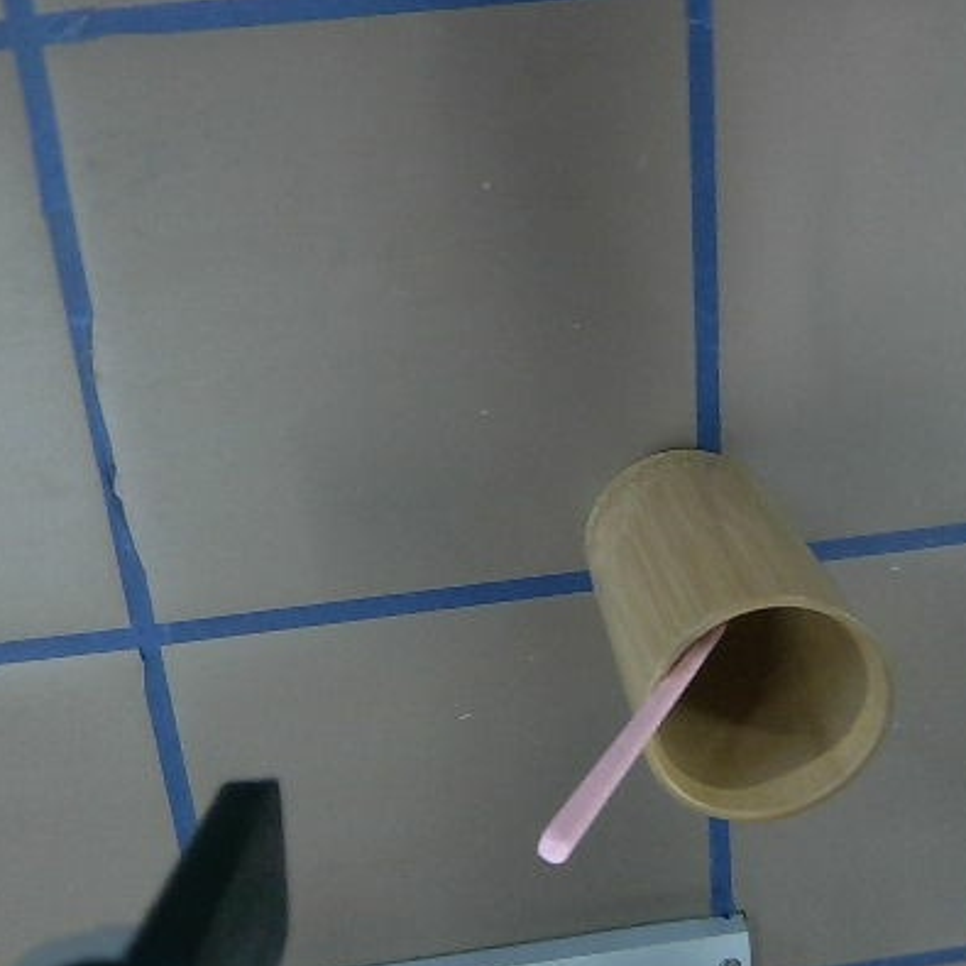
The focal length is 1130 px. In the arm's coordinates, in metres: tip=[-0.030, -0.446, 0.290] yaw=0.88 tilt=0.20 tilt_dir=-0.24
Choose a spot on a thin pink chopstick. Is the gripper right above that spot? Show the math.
Thin pink chopstick: at (578, 810)
Spot straight below the gripper: (502, 336)
Offset right in the image ≈ 0.010 m
Offset up in the image ≈ -0.107 m
Image right, in the arm's axes = (cos(yaw), sin(yaw)) = (cos(0.88), sin(0.88)) = (0.637, 0.771)
Image up, in the arm's axes = (-sin(yaw), cos(yaw)) = (-0.771, 0.637)
Move = offset right * image right + offset up * image up = 0.010 * (0.637, 0.771) + (-0.107) * (-0.771, 0.637) = (0.089, -0.060) m
Goal = tip + move = (-0.030, -0.446) + (0.089, -0.060) = (0.059, -0.506) m
Length of the move = sqrt(0.089^2 + (-0.060)^2) = 0.107 m
Lined up (within 0.02 m)? 0.107 >= 0.02, so no
